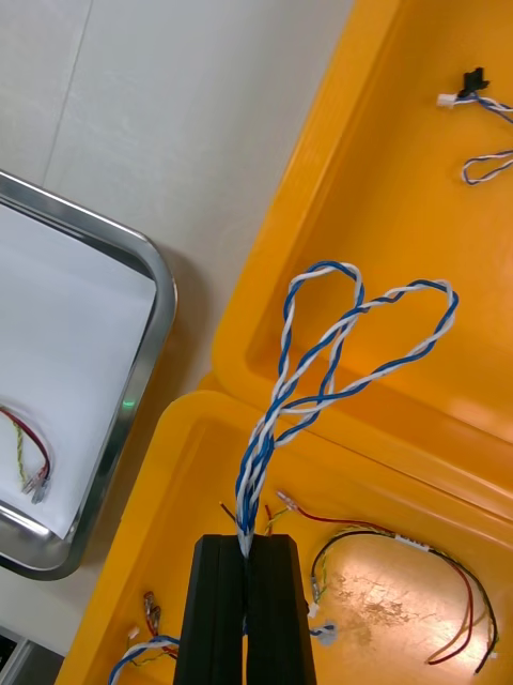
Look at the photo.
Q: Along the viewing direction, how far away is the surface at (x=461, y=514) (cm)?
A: roughly 20.5 cm
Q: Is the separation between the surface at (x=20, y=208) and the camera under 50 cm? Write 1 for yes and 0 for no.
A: 1
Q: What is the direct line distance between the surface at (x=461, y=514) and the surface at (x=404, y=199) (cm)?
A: roughly 16.7 cm
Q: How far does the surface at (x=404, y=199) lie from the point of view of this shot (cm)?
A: roughly 23.4 cm
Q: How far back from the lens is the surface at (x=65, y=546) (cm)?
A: roughly 30.3 cm
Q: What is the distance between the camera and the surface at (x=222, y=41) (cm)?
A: roughly 22.9 cm
